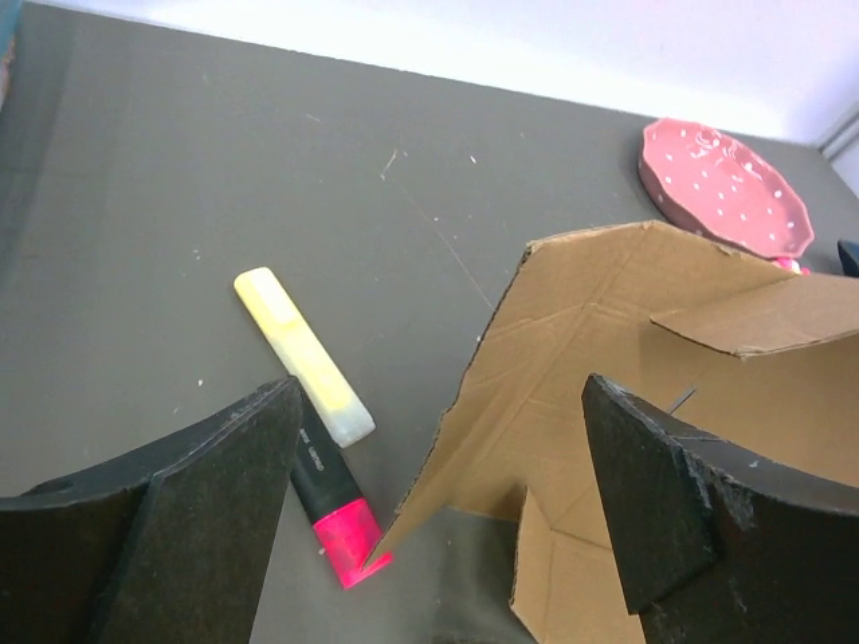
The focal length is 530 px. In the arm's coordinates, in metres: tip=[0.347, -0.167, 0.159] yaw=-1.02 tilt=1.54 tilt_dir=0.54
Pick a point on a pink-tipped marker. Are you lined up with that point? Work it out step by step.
Pink-tipped marker: at (346, 530)
Spot straight below the gripper: (357, 521)
Gap right in the picture ≈ -0.004 m
Gap up in the picture ≈ -0.005 m
Picture right, in the arm's axes = (cos(yaw), sin(yaw)) = (cos(-1.02), sin(-1.02)) = (0.523, -0.852)
Picture up, in the arm's axes = (-sin(yaw), cos(yaw)) = (0.852, 0.523)
Move = gap right · picture right + gap up · picture up = -0.004 · (0.523, -0.852) + (-0.005) · (0.852, 0.523) = (-0.006, 0.001) m
Target = tip + move = (0.347, -0.167) + (-0.006, 0.001) = (0.341, -0.166) m
Distance to move = √((-0.006)² + 0.001²) = 0.006 m
Lined up (within 0.02 m)? 0.006 < 0.02, so yes
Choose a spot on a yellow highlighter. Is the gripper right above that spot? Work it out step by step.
Yellow highlighter: at (302, 354)
Spot straight below the gripper: (357, 521)
Gap right in the picture ≈ -0.039 m
Gap up in the picture ≈ 0.084 m
Picture right, in the arm's axes = (cos(yaw), sin(yaw)) = (cos(-1.02), sin(-1.02)) = (0.523, -0.852)
Picture up, in the arm's axes = (-sin(yaw), cos(yaw)) = (0.852, 0.523)
Move = gap right · picture right + gap up · picture up = -0.039 · (0.523, -0.852) + 0.084 · (0.852, 0.523) = (0.051, 0.077) m
Target = tip + move = (0.347, -0.167) + (0.051, 0.077) = (0.398, -0.090) m
Distance to move = √(0.051² + 0.077²) = 0.092 m
Lined up (within 0.02 m)? 0.092 ≥ 0.02, so no
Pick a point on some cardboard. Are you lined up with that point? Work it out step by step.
Cardboard: at (702, 328)
Spot straight below the gripper: (357, 521)
Gap right in the picture ≈ 0.077 m
Gap up in the picture ≈ 0.022 m
Picture right, in the arm's axes = (cos(yaw), sin(yaw)) = (cos(-1.02), sin(-1.02)) = (0.523, -0.852)
Picture up, in the arm's axes = (-sin(yaw), cos(yaw)) = (0.852, 0.523)
Move = gap right · picture right + gap up · picture up = 0.077 · (0.523, -0.852) + 0.022 · (0.852, 0.523) = (0.059, -0.054) m
Target = tip + move = (0.347, -0.167) + (0.059, -0.054) = (0.406, -0.221) m
Distance to move = √(0.059² + (-0.054)²) = 0.080 m
Lined up (within 0.02 m)? 0.080 ≥ 0.02, so no
